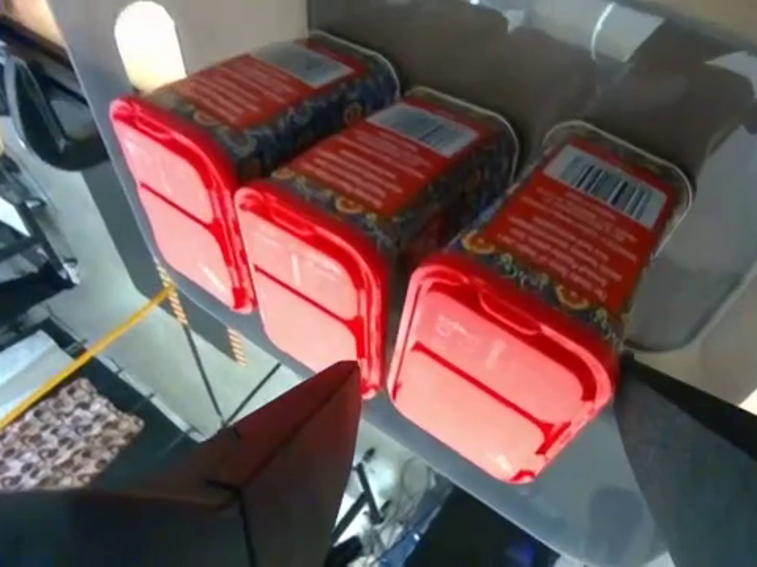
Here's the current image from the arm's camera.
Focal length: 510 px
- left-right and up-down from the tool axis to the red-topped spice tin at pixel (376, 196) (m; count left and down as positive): (+0.029, -0.033)
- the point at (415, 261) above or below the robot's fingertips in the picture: above
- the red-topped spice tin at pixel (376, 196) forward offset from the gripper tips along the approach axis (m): 0.035
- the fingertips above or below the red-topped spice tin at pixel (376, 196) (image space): below
